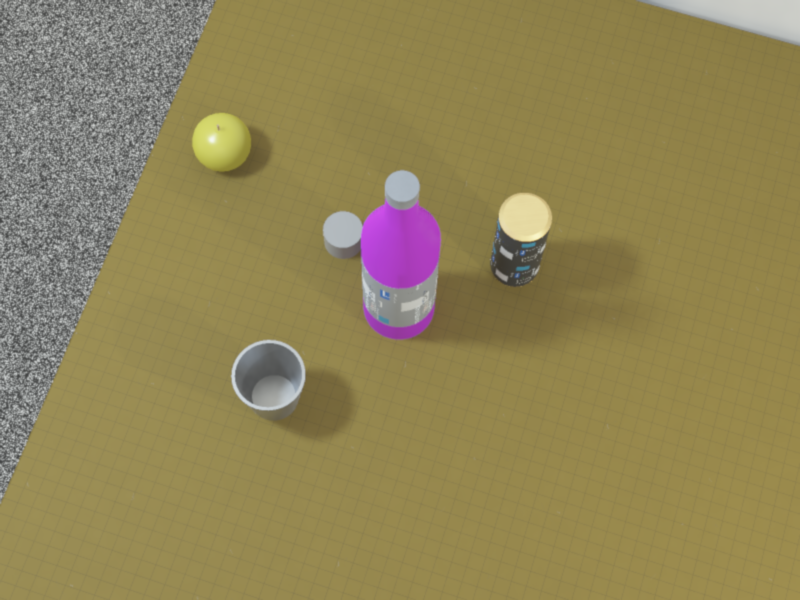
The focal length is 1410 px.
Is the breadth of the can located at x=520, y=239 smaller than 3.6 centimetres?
no

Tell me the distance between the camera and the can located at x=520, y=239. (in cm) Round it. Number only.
140

